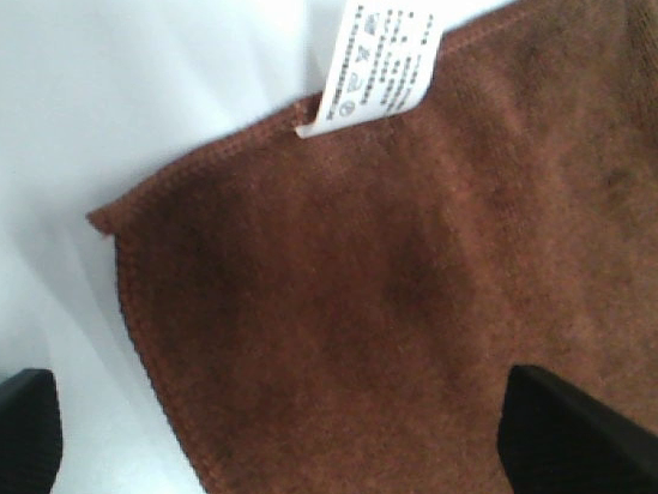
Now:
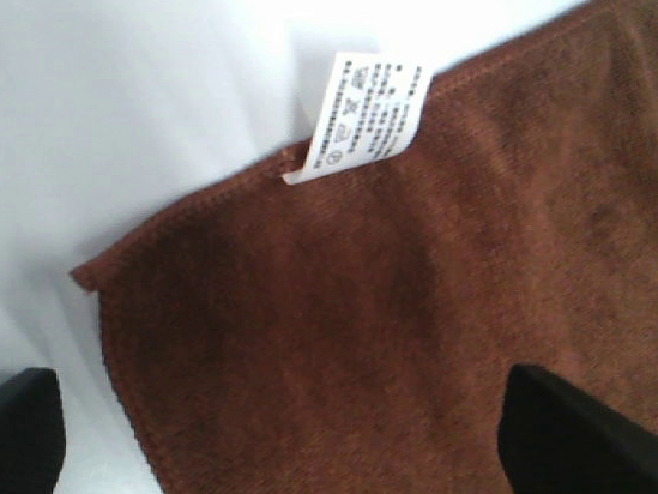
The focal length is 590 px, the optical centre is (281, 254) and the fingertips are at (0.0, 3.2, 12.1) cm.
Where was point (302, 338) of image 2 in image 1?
[315, 294]
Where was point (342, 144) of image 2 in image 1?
[354, 94]
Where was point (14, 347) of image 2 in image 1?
[32, 292]
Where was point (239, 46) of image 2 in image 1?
out of view
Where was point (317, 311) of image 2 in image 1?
[330, 267]
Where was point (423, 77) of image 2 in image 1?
[435, 26]
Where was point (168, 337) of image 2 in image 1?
[182, 287]
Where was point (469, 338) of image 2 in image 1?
[483, 300]
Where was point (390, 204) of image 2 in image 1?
[403, 161]
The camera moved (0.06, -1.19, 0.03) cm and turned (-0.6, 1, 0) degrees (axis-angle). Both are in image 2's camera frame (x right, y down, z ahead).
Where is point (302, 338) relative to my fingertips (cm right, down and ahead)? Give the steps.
Match in image 1: (315, 294)
Lens distortion: small
Corrected for the turn = (315, 294) rotated by (0.6, -1, 0) degrees = (305, 288)
Shift in y = 288 - 338 = -50 px
Pixels from centre = 288 - 254 = 34 px
Depth = (focal length · move down - pixels from centre · move ahead) / shift = (590 · (-1.19) - 34 · 0.03) / (-50) = (-702.1 - 1.02) / (-50) = -703.12 / (-50) = 14.1 cm
Right of the camera = (x - centre x) · depth / focal length = (302 - 281) · 14.1 / 590 = 0.5 cm
Down from the camera = (y - centre y) · depth / focal length = (338 - 254) · 14.1 / 590 = 2.0 cm
Offset = (right, down, depth) - fingertips = (0.5, 2.0, 14.1) - (0.0, 3.2, 12.1) = (0.5, -1.2, 2.0) cm
Would the fingertips close on that exact spot? no
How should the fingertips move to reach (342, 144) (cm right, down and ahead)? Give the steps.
Match in image 1: (354, 94)
Lens distortion: small
Corrected for the turn = (354, 94) rotated by (0.6, -1, 0) degrees = (344, 88)
Shift in y = 88 - 144 = -56 px
Pixels from centre = 88 - 254 = -166 px
Depth = (focal length · move down - pixels from centre · move ahead) / shift = (590 · (-1.19) - (-166) · 0.03) / (-56) = (-702.1 - (-4.98)) / (-56) = -697.12 / (-56) = 12.4 cm
Right of the camera = (x - centre x) · depth / focal length = (342 - 281) · 12.4 / 590 = 1.3 cm
Down from the camera = (y - centre y) · depth / focal length = (144 - 254) · 12.4 / 590 = -2.3 cm
Offset = (right, down, depth) - fingertips = (1.3, -2.3, 12.4) - (0.0, 3.2, 12.1) = (1.3, -5.5, 0.3) cm
Would the fingertips close on that exact spot? no
